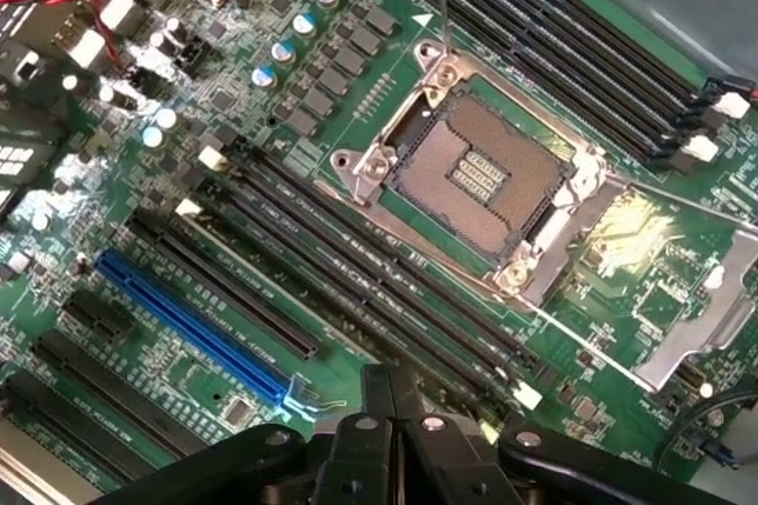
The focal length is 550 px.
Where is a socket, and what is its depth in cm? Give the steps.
Location: (485, 175)
Endpoints: (424, 137), (537, 218)
Size in pixels = sqrt((537 - 424)^2 + (218 - 137)^2) = 139 px
Physical size ≈ 5.6 cm
Distance from the camera = focal length * physical size / size in pixels = 550 * 5.6 / 139 = 22.2 cm
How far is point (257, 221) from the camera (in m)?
0.22
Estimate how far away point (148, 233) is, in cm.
21.1
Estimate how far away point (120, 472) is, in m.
0.21
